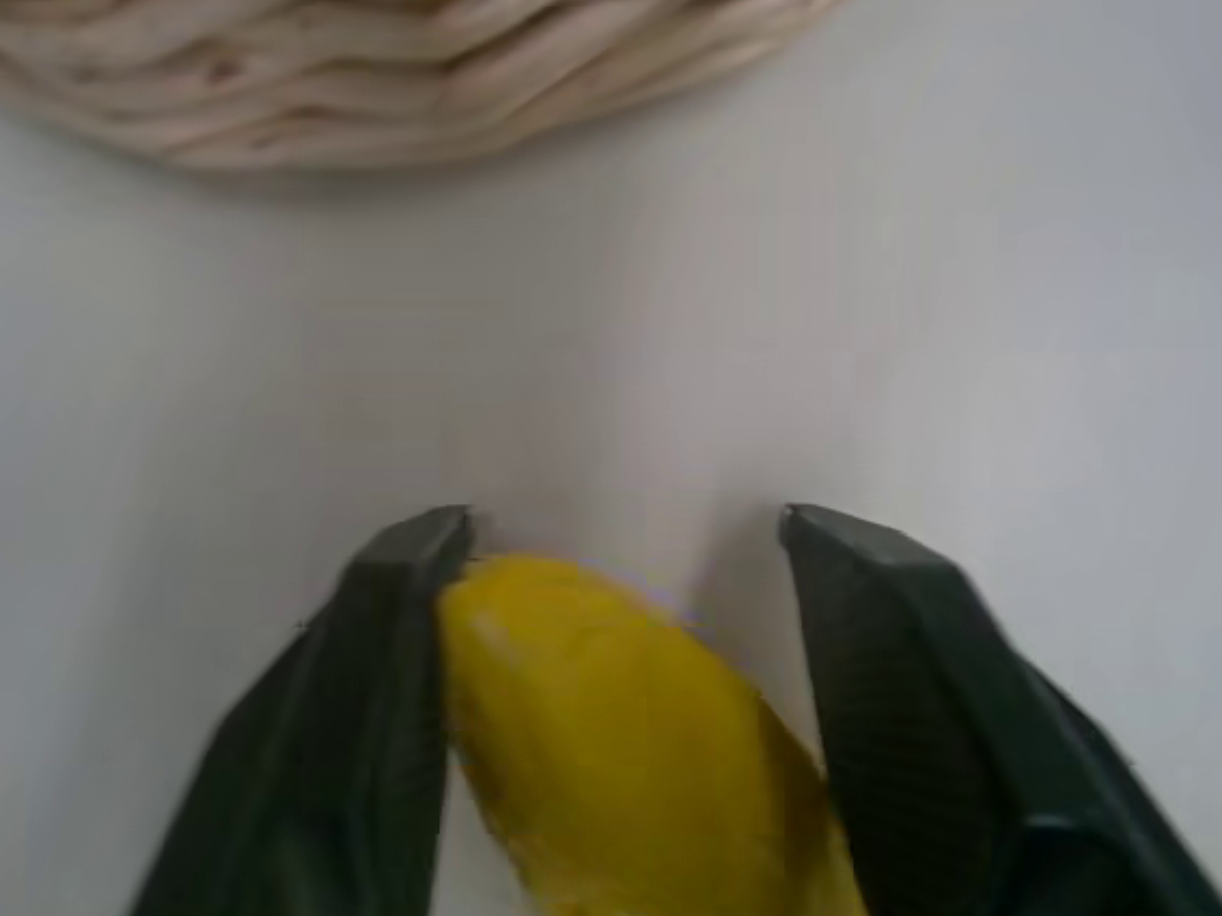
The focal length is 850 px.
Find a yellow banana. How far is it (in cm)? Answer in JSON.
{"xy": [621, 781], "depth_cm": 7.3}
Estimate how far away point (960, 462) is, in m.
0.108
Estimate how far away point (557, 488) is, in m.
0.108
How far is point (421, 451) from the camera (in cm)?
10.7
